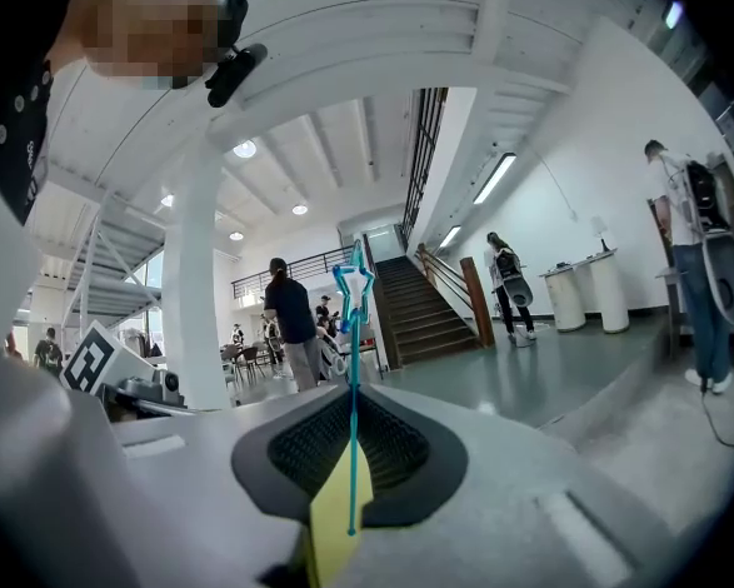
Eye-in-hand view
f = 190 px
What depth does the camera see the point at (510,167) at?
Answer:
224 centimeters
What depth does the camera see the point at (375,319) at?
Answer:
251 centimeters
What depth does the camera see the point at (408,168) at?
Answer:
645 centimeters
